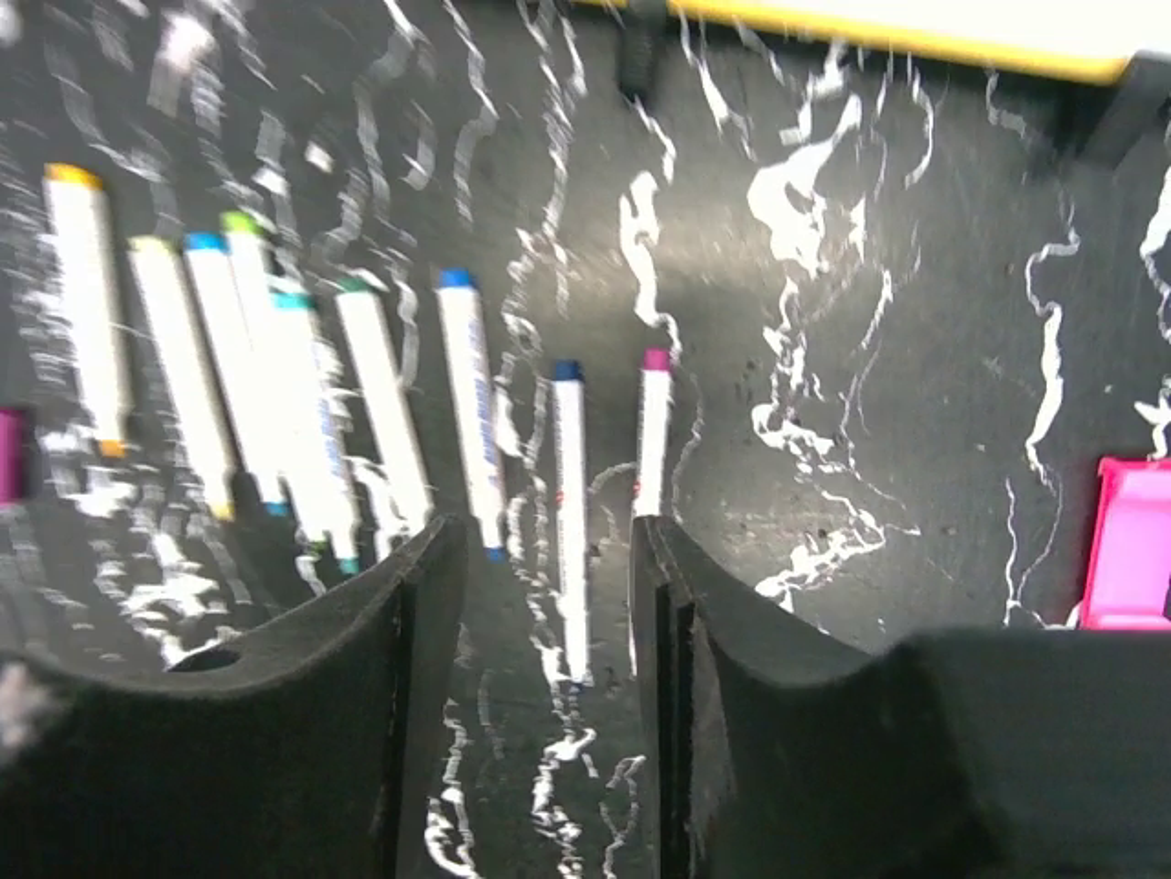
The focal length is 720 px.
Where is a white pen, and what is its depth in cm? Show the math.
Location: (75, 196)
Endpoints: (70, 164), (119, 457)
Size in pixels = sqrt((119 - 70)^2 + (457 - 164)^2) = 297 px
Actual size: about 11.5 cm
Depth = focal length * actual size / size in pixels = 720 * 11.5 / 297 = 27.9 cm
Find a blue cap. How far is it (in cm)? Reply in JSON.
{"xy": [568, 370], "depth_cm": 26.3}
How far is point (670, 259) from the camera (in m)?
0.260
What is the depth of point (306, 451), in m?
0.281
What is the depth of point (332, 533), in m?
0.289
